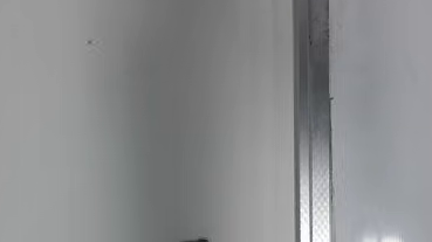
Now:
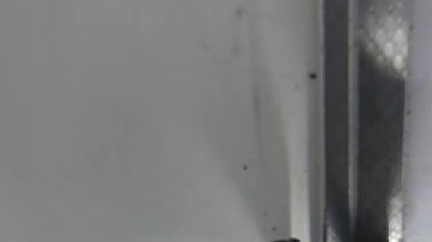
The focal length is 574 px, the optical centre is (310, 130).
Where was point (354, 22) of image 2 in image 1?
out of view
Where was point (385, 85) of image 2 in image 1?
out of view
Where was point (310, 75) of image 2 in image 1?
out of view
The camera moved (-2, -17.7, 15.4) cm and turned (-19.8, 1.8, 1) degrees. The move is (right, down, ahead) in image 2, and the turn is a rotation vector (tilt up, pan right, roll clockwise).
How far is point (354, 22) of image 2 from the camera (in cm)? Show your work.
In image 1: out of view, so can't triangulate
Depth ~ 10.7 cm
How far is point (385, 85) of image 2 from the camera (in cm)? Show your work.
In image 1: out of view, so can't triangulate
Depth ~ 11.2 cm
